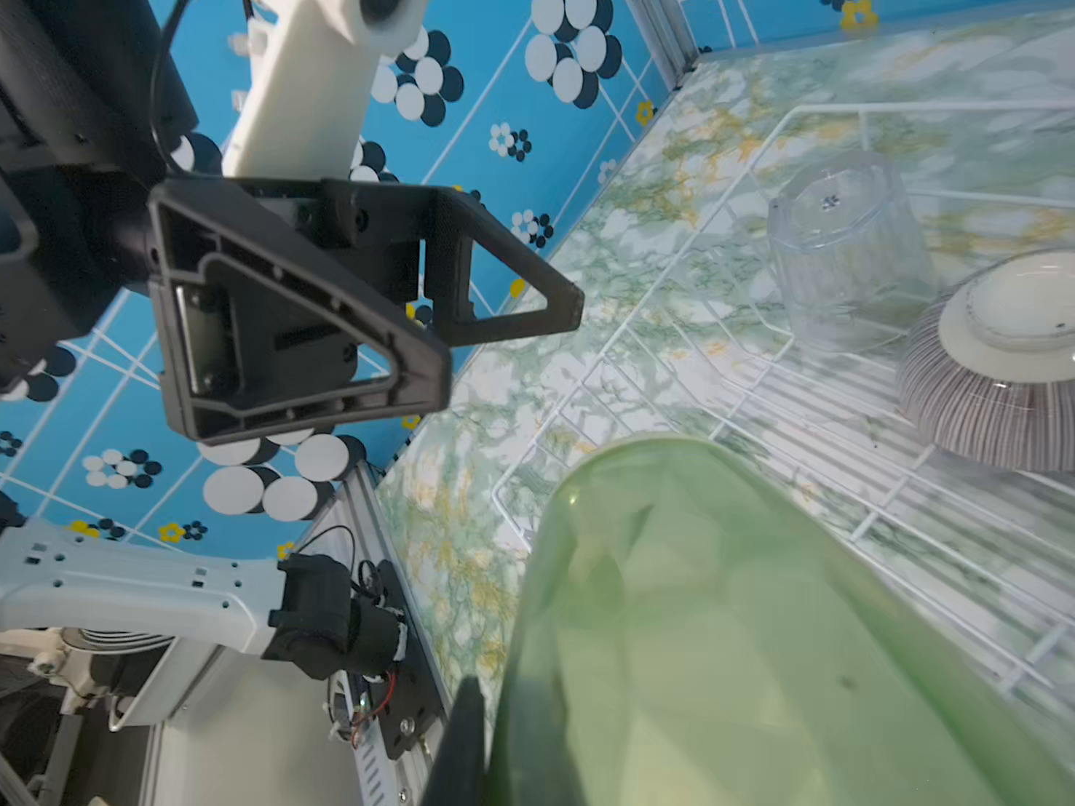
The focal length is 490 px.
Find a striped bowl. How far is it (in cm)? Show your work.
Location: (1041, 401)
Opposite edges: (1024, 255), (1024, 469)
Size in the image = 469 - 255 = 214 px
Real size: about 9.5 cm
Distance from the camera = focal length * real size / size in the image = 490 * 9.5 / 214 = 21.8 cm
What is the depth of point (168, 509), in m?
0.685
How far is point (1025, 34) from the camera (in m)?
0.362
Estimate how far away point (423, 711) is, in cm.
46.0
